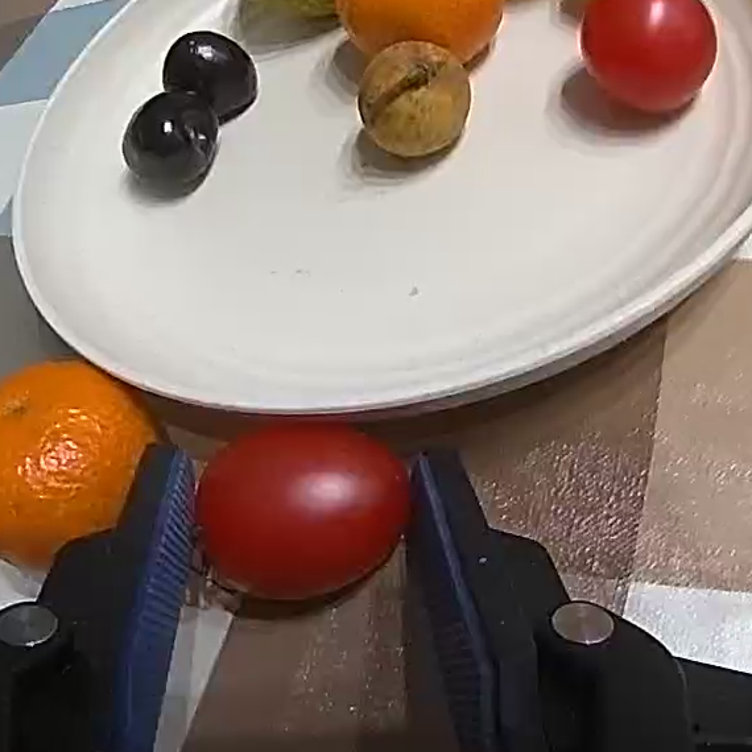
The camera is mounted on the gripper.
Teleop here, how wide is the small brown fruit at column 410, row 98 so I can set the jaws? Something like 2.4 centimeters.
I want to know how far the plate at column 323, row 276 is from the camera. 17.2 centimeters or so.
